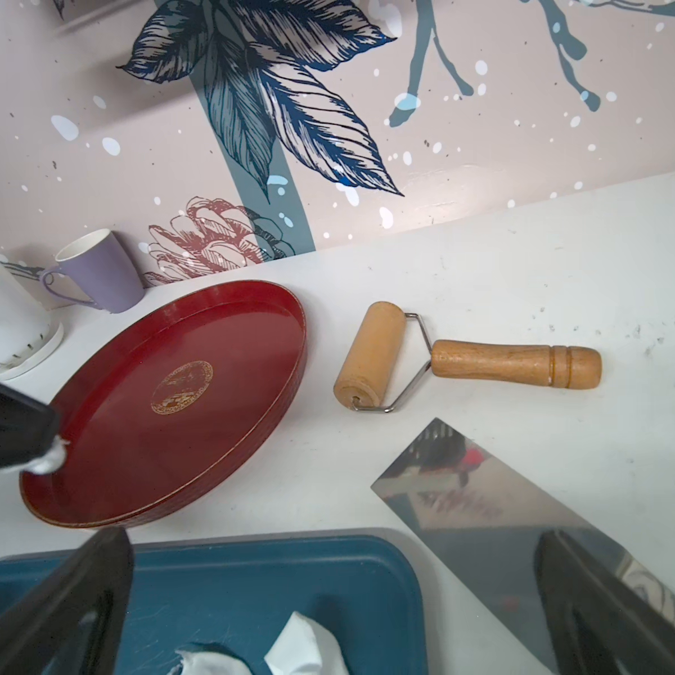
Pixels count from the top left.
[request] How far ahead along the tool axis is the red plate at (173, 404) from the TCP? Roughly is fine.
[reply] Roughly 10 in ahead of the tips.
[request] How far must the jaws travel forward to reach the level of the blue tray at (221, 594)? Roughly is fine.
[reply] 3 in more.
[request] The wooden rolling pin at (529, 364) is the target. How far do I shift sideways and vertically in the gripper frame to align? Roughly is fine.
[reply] Move 5 in right and 2 in down.
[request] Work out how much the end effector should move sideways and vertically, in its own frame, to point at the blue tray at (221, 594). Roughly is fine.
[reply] Move the gripper 3 in left and 6 in down.
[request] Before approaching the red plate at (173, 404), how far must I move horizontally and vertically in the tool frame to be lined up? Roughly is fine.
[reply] You'd move 7 in left and 6 in down.
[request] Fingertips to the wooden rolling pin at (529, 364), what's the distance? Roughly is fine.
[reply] It's 9 in.
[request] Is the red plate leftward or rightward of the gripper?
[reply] Hmm, left.
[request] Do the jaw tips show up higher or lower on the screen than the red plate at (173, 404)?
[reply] The jaw tips are lower in the 2D image.
